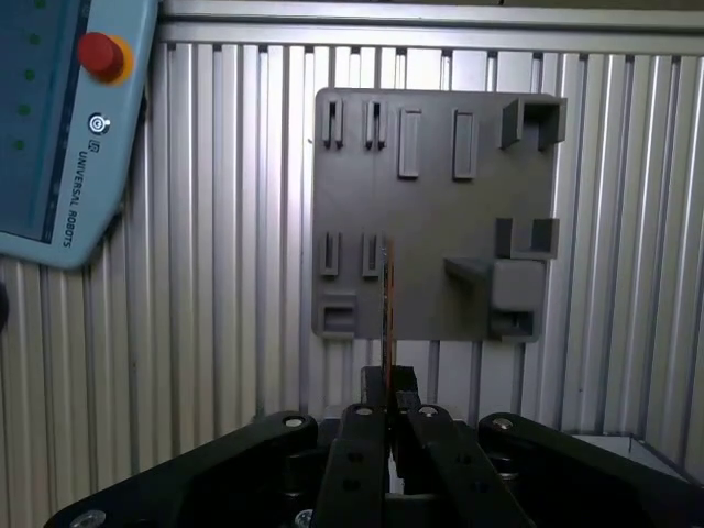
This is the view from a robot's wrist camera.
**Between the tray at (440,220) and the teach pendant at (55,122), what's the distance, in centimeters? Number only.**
32.7

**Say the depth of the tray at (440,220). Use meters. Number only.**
0.379

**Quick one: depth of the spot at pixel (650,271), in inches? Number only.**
15.3

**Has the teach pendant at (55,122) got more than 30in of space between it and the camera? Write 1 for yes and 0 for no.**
0

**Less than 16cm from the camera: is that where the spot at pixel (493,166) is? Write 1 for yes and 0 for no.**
0

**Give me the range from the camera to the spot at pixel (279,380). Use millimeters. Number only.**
399

